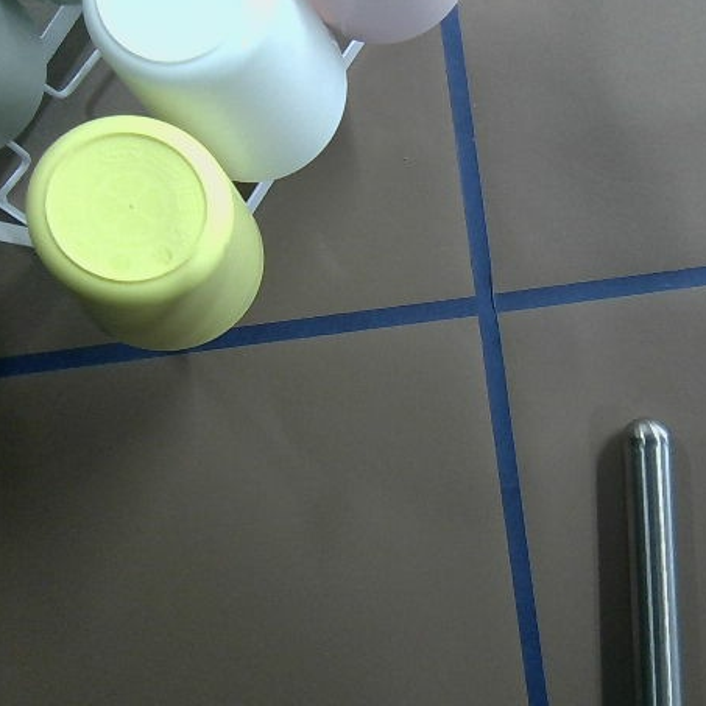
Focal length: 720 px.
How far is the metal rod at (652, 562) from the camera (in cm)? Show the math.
Real span ≈ 2.0 cm
Opposite edges: (635, 563), (675, 561)
Span in the image = √((675 − 635)² + (563 − 561)²) = 40 px
Distance from the camera = focal length × real span ÷ span in the image = 720 × 2.0 ÷ 40 = 36.0 cm
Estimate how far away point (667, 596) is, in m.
0.354
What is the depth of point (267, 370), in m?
0.367
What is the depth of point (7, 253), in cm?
36.4
